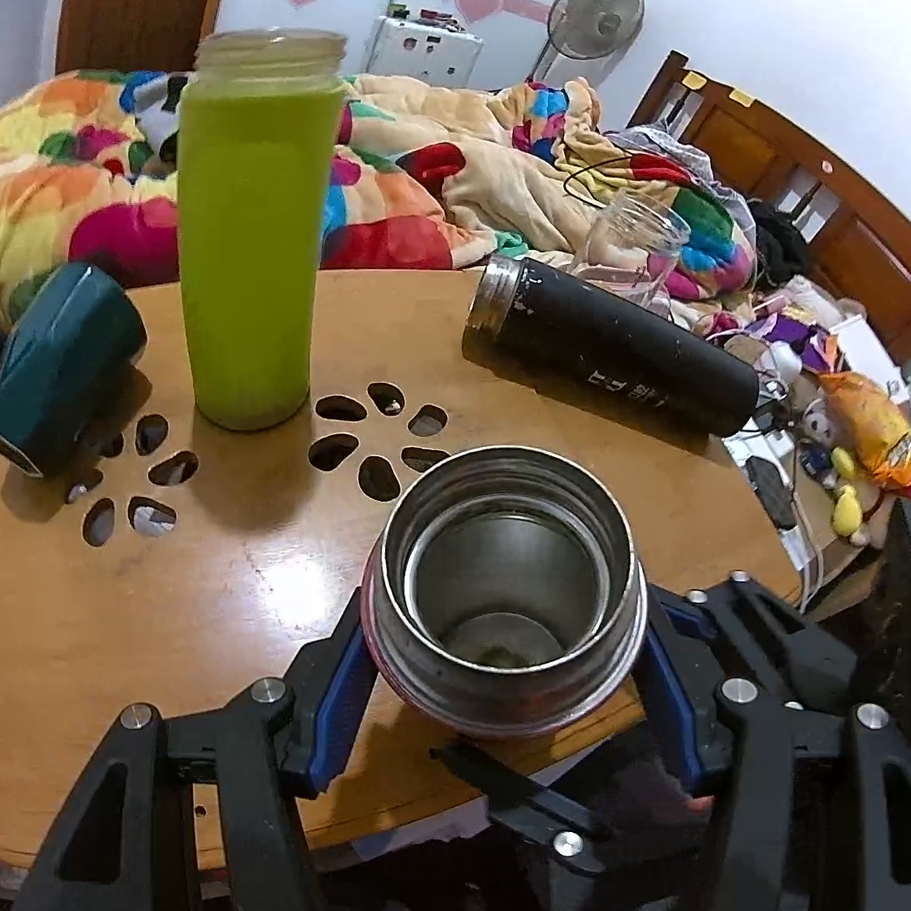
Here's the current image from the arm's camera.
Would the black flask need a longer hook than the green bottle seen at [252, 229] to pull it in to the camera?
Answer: Yes.
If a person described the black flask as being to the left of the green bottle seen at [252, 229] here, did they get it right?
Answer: No.
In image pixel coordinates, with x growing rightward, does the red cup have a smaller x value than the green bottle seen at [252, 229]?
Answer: No.
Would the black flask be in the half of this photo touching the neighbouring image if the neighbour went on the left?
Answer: No.
